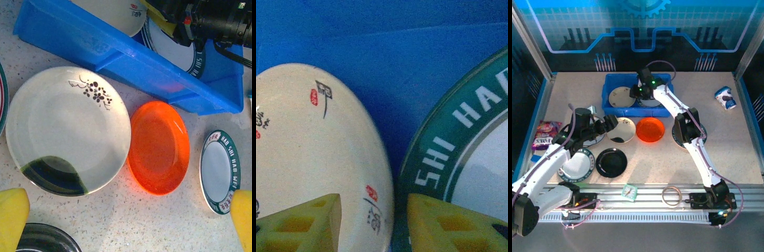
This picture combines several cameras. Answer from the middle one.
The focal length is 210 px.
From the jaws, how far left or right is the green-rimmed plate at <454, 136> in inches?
1.4 in right
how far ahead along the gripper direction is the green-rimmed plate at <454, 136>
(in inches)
0.5 in
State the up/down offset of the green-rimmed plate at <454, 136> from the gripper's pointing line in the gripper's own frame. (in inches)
1.1 in up
